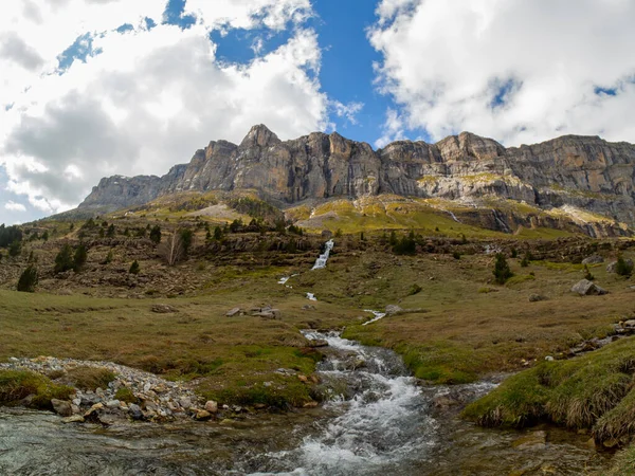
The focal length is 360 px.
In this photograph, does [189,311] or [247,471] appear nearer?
[247,471]

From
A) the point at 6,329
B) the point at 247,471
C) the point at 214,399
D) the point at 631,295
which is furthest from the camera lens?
the point at 631,295

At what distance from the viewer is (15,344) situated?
2292 cm

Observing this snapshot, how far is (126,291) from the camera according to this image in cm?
7356

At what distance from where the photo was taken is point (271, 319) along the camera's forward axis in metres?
49.1

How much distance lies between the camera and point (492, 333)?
114ft

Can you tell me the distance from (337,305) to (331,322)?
18.7 metres

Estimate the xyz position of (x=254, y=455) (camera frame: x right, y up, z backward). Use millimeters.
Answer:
(-2361, -8154, -13672)

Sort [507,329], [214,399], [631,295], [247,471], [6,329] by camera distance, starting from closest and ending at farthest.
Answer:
[247,471] < [214,399] < [6,329] < [507,329] < [631,295]

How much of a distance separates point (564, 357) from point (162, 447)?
26.1m

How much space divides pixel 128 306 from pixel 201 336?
74.9 ft

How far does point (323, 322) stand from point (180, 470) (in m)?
42.1

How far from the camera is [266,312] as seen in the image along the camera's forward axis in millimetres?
52438

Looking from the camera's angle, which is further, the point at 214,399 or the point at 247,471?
the point at 214,399

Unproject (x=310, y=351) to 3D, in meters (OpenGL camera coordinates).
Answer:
(-0.64, -10.52, -33.72)

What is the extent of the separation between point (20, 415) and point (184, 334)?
76.0ft

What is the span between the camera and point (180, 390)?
1992 centimetres

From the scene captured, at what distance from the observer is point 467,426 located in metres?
16.1

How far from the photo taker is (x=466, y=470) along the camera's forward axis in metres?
12.0

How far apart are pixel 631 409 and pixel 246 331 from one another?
34.3m

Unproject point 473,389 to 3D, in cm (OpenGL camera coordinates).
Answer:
(922, -897, -2153)

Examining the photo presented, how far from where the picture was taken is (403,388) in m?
24.2

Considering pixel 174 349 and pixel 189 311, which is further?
pixel 189 311
